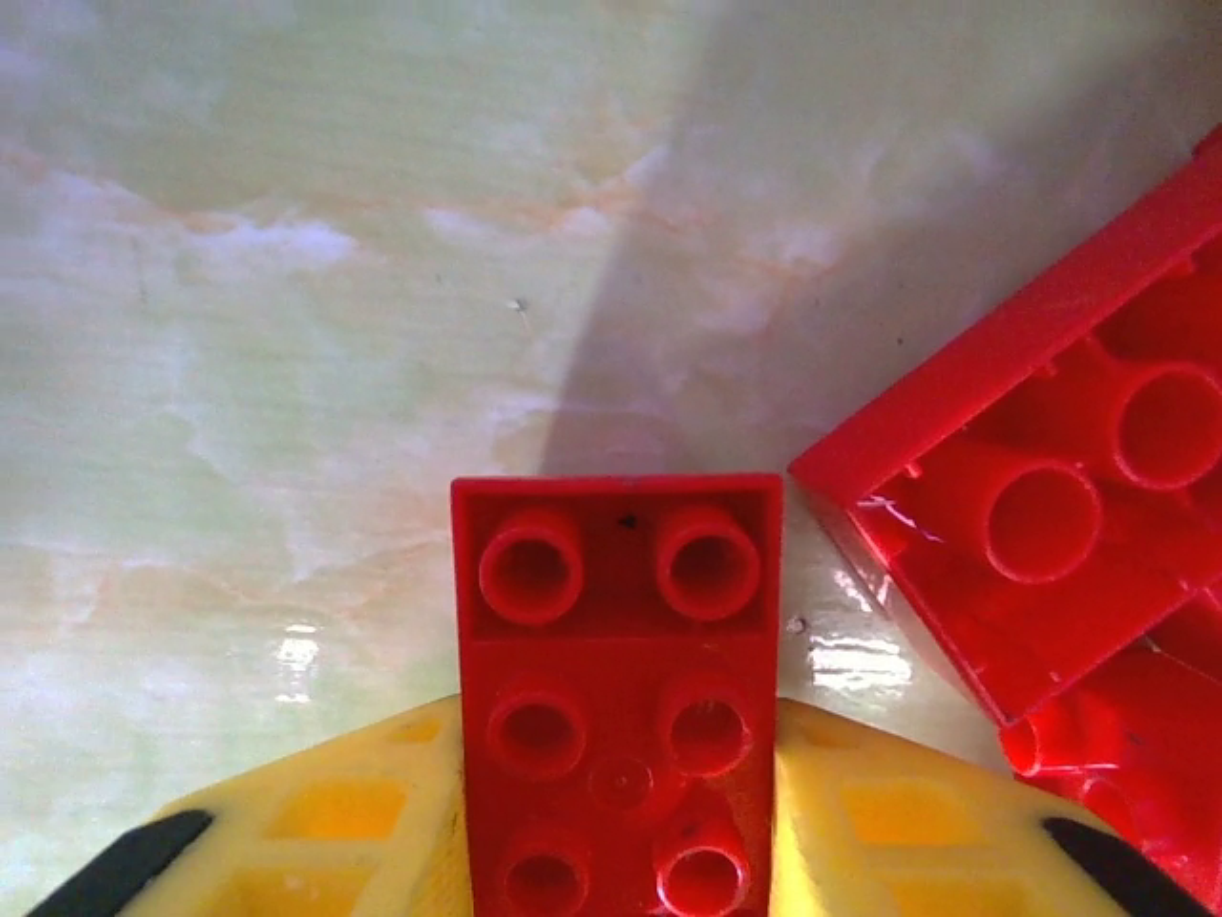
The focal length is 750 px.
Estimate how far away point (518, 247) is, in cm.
8.8
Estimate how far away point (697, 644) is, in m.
0.074
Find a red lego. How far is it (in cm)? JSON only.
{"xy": [617, 597], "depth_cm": 7.7}
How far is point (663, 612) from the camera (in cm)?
7.6
